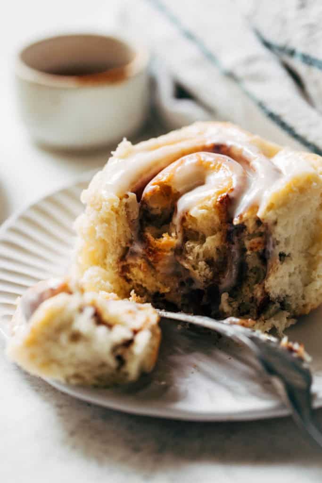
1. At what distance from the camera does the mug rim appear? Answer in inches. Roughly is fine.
I'd estimate 20 in.
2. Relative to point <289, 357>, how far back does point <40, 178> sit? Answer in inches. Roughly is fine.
Looks like 6 in.
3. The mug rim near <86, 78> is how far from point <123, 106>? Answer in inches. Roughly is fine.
They're about 1 in apart.
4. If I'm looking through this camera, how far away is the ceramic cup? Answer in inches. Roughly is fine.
About 19 in.
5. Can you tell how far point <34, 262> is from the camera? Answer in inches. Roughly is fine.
Estimated at 17 in.
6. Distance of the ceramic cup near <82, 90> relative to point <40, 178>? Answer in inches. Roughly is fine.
Best guess: 2 in.
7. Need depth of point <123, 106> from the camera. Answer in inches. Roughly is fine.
Roughly 20 in.
